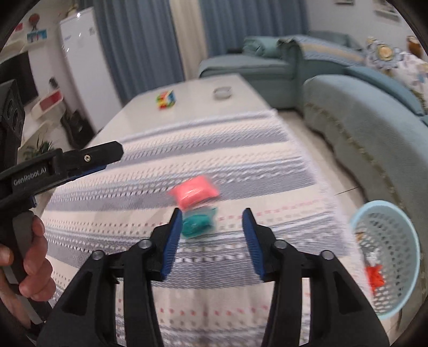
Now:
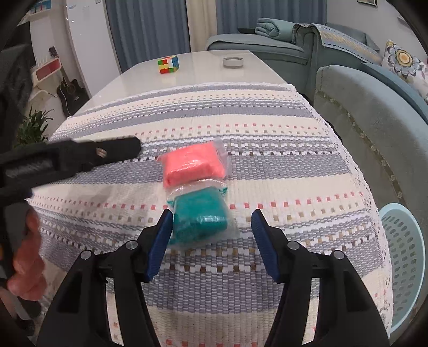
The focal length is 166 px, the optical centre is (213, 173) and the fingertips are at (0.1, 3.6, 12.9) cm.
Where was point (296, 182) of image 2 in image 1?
[266, 198]
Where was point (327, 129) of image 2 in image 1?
[299, 149]
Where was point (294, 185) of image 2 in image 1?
[265, 200]
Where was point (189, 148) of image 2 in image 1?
[189, 181]
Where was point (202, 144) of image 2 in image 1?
[198, 177]
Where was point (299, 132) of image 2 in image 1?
[274, 156]
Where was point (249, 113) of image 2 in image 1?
[235, 145]
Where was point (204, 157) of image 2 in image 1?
[199, 187]
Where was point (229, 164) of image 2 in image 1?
[218, 190]
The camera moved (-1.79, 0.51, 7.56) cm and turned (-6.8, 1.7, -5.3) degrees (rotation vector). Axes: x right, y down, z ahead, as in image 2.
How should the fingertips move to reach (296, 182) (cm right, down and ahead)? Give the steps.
In image 1: (266, 198)
Lens distortion: too large to triangulate
Depth ≈ 15.8 cm
Right of the camera ≈ 8.6 cm
Down from the camera ≈ 0.9 cm
From the fingertips = (right, down, depth) - fingertips = (8.6, 0.9, 15.8) - (0.1, 3.6, 12.9) = (8.5, -2.7, 2.9) cm
If I closed now, would that point be between the fingertips? no
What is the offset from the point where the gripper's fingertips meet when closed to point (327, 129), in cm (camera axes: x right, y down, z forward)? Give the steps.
In image 1: (299, 149)
Lens distortion: too large to triangulate
Depth ≈ 21.5 cm
Right of the camera ≈ 18.5 cm
Down from the camera ≈ -7.1 cm
From the fingertips = (right, down, depth) - fingertips = (18.5, -7.1, 21.5) - (0.1, 3.6, 12.9) = (18.4, -10.7, 8.6) cm
If I closed now, would that point be between the fingertips? no
